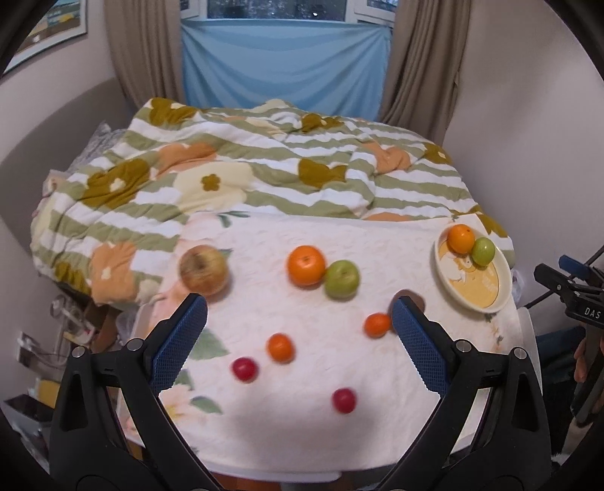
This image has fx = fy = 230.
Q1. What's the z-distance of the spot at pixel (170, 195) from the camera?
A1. The depth is 0.690 m.

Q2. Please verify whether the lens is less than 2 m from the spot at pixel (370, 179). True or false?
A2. true

